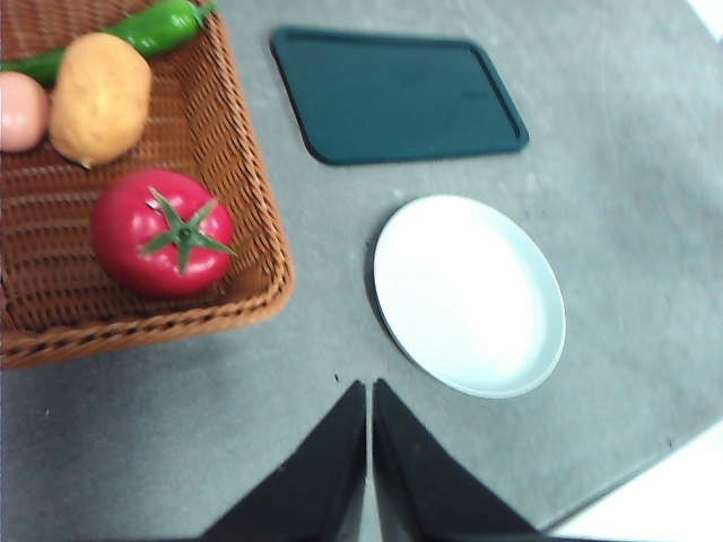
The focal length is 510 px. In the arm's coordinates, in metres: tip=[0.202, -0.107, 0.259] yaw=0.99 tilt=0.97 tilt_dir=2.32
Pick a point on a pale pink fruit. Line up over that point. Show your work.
Pale pink fruit: at (22, 111)
Spot straight below the gripper: (238, 523)
Offset right in the picture ≈ -0.177 m
Offset up in the picture ≈ 0.224 m
Picture right, in the arm's axes = (cos(yaw), sin(yaw)) = (cos(0.99), sin(0.99)) = (0.549, 0.836)
Picture up, in the arm's axes = (-sin(yaw), cos(yaw)) = (-0.836, 0.549)
Move = offset right * picture right + offset up * picture up = -0.177 * (0.549, 0.836) + 0.224 * (-0.836, 0.549) = (-0.284, -0.025) m
Goal = tip + move = (0.202, -0.107) + (-0.284, -0.025) = (-0.082, -0.132) m
Distance to move = sqrt((-0.284)^2 + (-0.025)^2) = 0.285 m
Already lined up (within 0.02 m)? 0.285 >= 0.02, so no
